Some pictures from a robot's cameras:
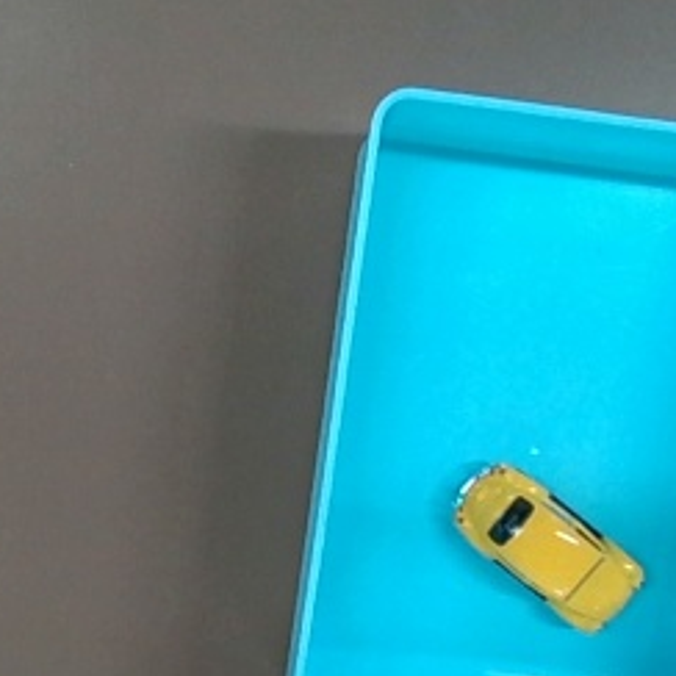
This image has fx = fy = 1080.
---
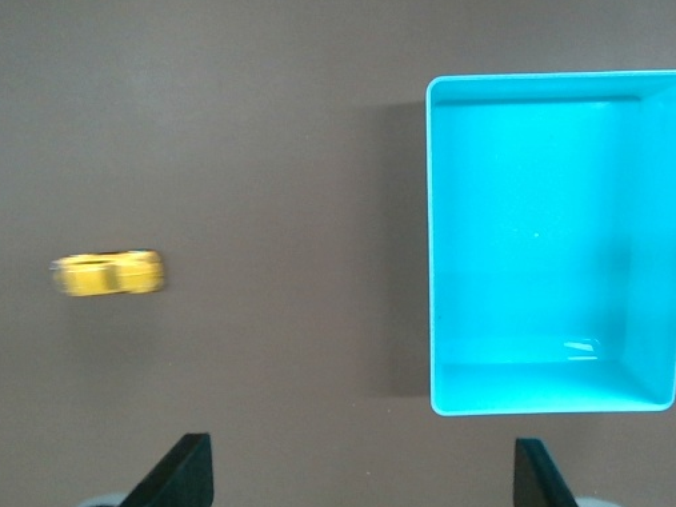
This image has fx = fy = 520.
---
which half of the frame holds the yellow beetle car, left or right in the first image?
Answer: right
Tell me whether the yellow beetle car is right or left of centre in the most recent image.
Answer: left
